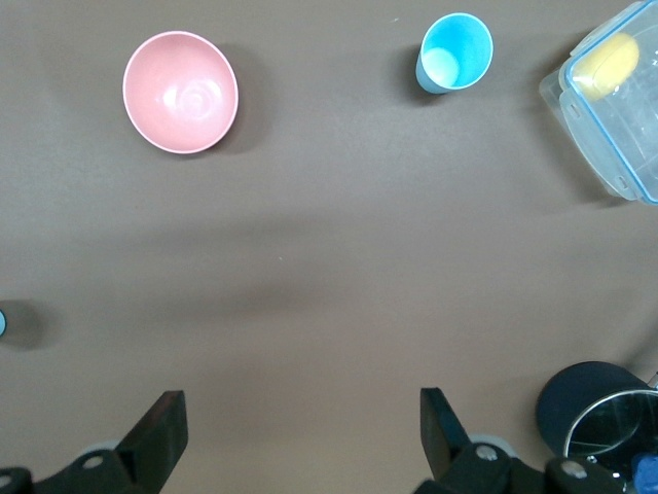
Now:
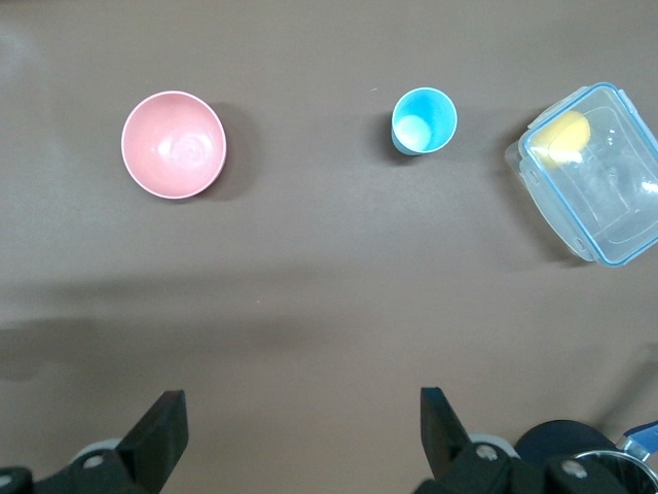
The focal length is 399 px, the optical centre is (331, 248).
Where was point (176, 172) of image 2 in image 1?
[184, 124]
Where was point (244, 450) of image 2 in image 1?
[275, 404]
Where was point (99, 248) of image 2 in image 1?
[110, 210]
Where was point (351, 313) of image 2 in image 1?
[377, 265]
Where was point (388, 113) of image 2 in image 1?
[412, 47]
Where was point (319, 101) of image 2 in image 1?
[335, 36]
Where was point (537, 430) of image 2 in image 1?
[566, 373]
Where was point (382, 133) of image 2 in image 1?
[406, 70]
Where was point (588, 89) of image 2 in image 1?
[641, 4]
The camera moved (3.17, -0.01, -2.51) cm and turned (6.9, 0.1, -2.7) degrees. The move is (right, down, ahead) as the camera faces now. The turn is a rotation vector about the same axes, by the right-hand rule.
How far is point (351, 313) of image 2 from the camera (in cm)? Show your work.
Match in image 1: (377, 265)
Lens distortion: small
Without the rotation = (377, 265) rotated by (-6.9, -0.1, 2.7) degrees = (375, 316)
Parallax in x = 375 - 351 = 24 px
Pixels from centre = 375 - 331 = 44 px
Depth = (focal length * move right - pixels from centre * move ahead) / parallax = (399 * 3.17 - 44 * (-2.51)) / 24 = (1264.83 - (-110.44)) / 24 = 1375.27 / 24 = 57.3 cm
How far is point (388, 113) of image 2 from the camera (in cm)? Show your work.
Match in image 1: (412, 47)
Lens distortion: small
Without the rotation = (412, 47) rotated by (-6.9, -0.1, 2.7) degrees = (415, 108)
Parallax in x = 415 - 388 = 27 px
Pixels from centre = 415 - 331 = 84 px
Depth = (focal length * move right - pixels from centre * move ahead) / parallax = (399 * 3.17 - 84 * (-2.51)) / 27 = (1264.83 - (-210.84)) / 27 = 1475.67 / 27 = 54.7 cm
